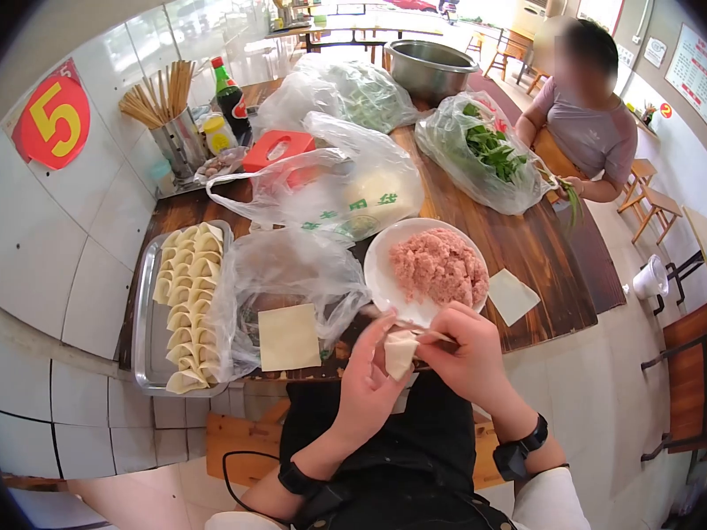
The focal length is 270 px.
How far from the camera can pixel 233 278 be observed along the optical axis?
0.35 m

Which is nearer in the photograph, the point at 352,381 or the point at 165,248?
the point at 352,381

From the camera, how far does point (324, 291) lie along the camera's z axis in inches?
15.37

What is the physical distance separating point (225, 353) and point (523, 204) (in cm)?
58.8

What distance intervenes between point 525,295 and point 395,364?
0.30 meters

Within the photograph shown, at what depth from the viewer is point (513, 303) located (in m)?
0.41

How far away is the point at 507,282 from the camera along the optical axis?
42.3 centimetres

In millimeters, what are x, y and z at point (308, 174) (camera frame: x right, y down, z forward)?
(-85, -171, 488)

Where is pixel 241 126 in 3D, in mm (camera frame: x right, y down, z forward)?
(-307, -378, 628)

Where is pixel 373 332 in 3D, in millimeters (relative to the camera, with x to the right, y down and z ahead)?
(21, 72, 285)

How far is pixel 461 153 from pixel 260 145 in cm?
40.3

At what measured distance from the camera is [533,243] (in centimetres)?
46.8

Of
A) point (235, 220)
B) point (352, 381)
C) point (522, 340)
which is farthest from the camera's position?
point (235, 220)

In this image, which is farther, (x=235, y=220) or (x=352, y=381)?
(x=235, y=220)

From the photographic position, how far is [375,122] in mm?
574

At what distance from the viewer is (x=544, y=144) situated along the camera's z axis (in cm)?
75.6

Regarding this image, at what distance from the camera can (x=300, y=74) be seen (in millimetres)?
475

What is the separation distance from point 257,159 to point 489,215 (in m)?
0.47

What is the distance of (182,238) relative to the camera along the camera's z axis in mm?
431

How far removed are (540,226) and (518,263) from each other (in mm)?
141

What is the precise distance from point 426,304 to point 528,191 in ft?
1.19

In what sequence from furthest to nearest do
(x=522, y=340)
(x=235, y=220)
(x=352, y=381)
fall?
(x=235, y=220) > (x=522, y=340) > (x=352, y=381)

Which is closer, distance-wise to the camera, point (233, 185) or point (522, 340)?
point (522, 340)
